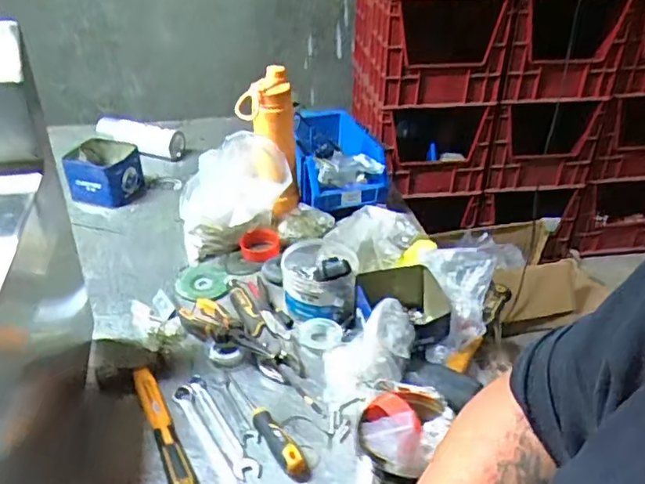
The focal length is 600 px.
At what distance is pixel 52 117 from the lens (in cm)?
206.2

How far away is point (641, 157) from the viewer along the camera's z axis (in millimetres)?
2313

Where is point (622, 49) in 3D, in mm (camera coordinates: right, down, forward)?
(1010, -646, 2006)

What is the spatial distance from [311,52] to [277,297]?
1.368 meters

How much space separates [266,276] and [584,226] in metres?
1.864

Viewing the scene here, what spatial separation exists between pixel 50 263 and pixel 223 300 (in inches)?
10.73

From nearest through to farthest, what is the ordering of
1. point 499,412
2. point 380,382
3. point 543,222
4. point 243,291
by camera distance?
1. point 499,412
2. point 380,382
3. point 243,291
4. point 543,222

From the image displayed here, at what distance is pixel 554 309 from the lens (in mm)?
2145

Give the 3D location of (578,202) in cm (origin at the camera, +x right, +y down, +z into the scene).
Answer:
(101.5, -15.7, 236.2)

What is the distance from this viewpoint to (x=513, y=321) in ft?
6.677

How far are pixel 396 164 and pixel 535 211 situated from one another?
70.2 cm

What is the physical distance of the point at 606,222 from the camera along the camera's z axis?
244.2 cm

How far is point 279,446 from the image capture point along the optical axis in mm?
705

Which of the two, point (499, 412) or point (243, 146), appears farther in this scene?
point (243, 146)

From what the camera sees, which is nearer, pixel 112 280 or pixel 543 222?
pixel 112 280

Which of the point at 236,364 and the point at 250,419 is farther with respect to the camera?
the point at 236,364

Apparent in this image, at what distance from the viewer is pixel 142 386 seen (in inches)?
30.75

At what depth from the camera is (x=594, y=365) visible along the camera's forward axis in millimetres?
296

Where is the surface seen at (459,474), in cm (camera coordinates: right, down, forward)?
(7.8, 13.2, 33.8)

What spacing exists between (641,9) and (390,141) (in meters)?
0.905

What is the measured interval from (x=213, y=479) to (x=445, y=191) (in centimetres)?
170.1

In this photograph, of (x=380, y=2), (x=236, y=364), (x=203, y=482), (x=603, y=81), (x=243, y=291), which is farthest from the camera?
(x=603, y=81)

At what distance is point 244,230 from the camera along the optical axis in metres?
1.040
